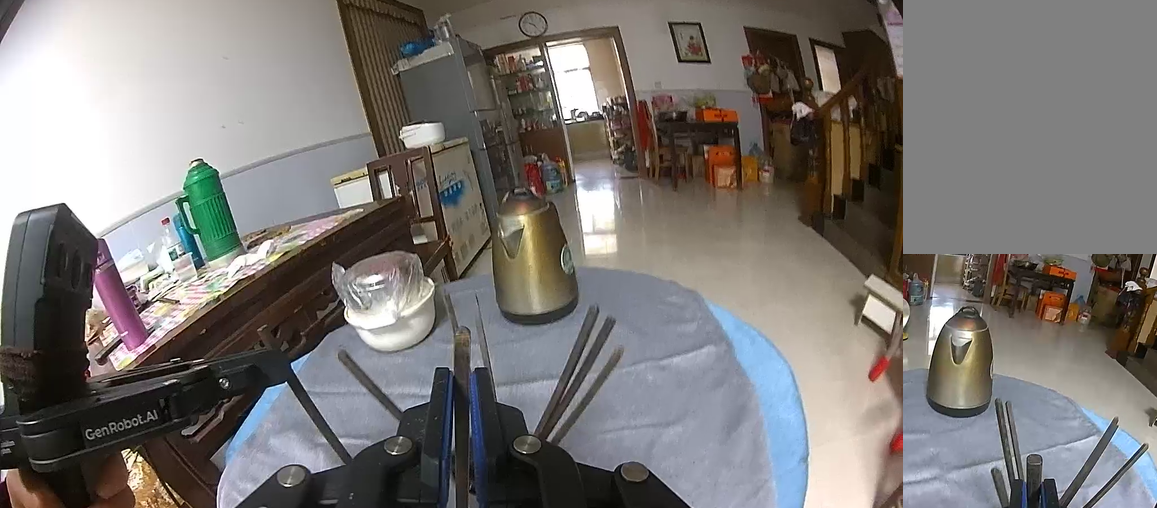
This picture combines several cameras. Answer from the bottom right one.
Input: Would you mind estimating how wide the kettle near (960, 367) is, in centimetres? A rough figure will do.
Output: 14 centimetres
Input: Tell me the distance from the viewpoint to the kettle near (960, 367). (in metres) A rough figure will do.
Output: 0.54 metres
